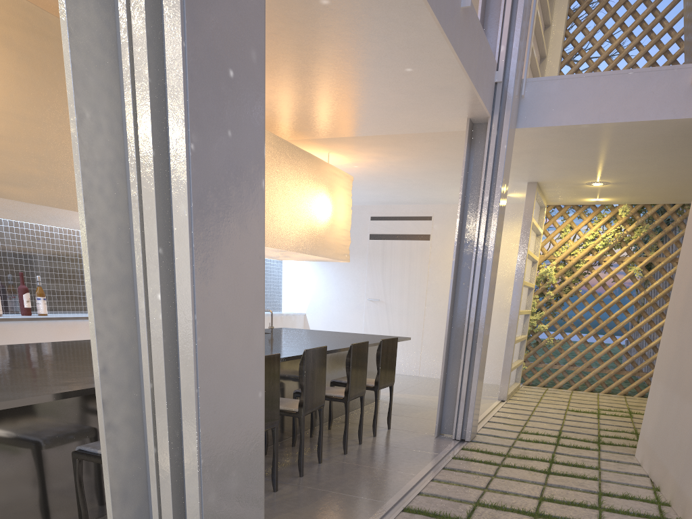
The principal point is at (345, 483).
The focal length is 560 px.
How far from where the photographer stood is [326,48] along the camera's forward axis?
1548mm

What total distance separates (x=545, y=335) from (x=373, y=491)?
11024 millimetres

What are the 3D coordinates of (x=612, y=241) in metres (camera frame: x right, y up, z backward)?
(1.80, 1.63, -3.76)

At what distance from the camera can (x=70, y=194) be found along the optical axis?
142cm

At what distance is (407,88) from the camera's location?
1.82m

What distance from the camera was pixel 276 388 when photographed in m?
1.58

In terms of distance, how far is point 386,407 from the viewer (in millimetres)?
3092

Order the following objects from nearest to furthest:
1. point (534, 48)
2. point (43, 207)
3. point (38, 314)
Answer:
point (43, 207) → point (38, 314) → point (534, 48)

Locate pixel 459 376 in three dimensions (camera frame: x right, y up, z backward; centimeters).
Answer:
(49, 46, -242)

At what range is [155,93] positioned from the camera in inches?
22.3

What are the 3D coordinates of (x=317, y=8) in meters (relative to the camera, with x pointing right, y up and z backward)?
(-0.07, 1.14, -1.33)

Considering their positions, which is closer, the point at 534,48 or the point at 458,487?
the point at 458,487

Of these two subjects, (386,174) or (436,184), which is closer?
(386,174)

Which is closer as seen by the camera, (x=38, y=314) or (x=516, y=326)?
(x=38, y=314)

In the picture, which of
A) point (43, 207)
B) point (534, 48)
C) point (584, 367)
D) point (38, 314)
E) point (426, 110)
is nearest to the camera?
point (43, 207)

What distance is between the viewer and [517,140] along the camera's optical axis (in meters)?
2.32

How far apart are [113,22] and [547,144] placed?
227 cm

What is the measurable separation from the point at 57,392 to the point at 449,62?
56.7 inches

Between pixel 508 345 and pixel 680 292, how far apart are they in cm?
143

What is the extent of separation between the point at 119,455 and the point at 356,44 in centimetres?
143

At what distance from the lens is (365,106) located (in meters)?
2.01

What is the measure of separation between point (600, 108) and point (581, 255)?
1935 mm

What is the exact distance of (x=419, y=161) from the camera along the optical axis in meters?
2.78
